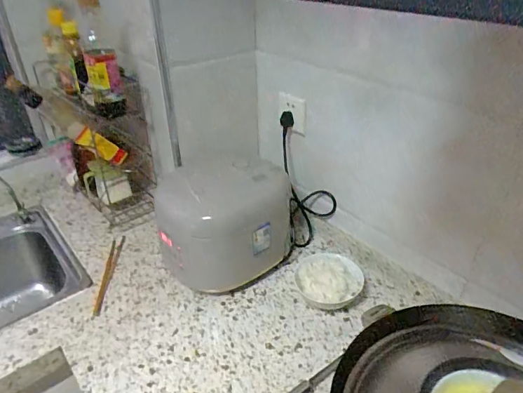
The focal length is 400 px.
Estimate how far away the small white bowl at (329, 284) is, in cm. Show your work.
Edge pixels: (294, 281), (365, 281)
True size ~ 14.0 cm
Apparent size = 365 - 294 = 71 px
Distance from the camera = focal length * true size / apparent size = 400 * 14.0 / 71 = 78.9 cm
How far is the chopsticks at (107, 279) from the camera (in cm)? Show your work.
Edge pixels: (122, 235), (95, 316)
True size ~ 18.5 cm
Apparent size = sqrt((122 - 95)**2 + (316 - 235)**2) = 85 px
Distance from the camera = focal length * true size / apparent size = 400 * 18.5 / 85 = 87.1 cm
